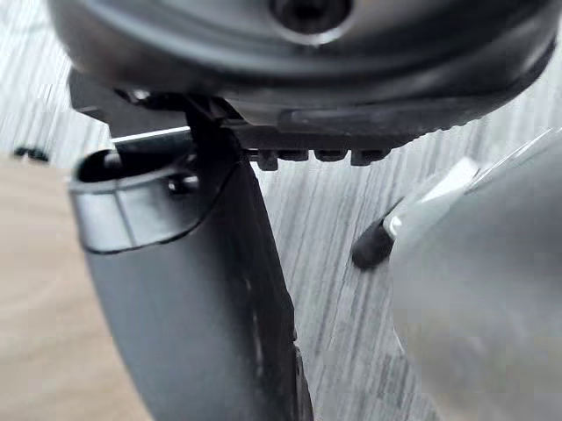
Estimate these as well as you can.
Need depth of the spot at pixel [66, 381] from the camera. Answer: about 300 mm
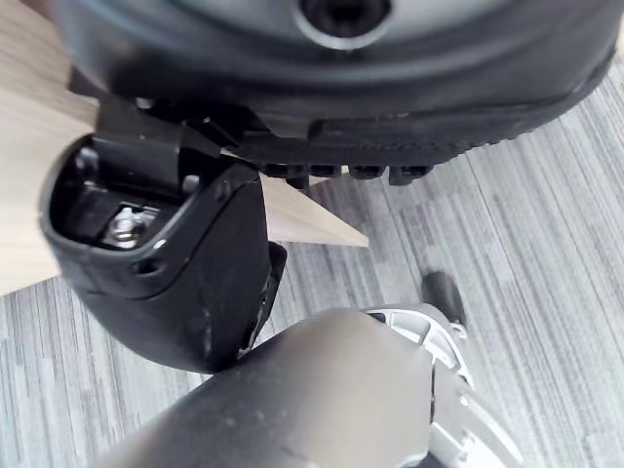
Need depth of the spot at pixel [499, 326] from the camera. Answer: about 547 mm
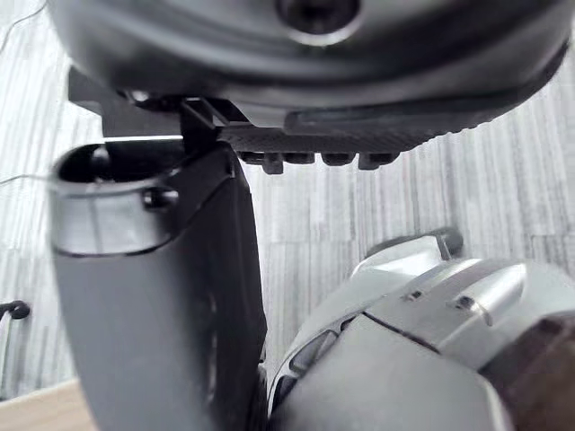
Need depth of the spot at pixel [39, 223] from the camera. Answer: about 1039 mm
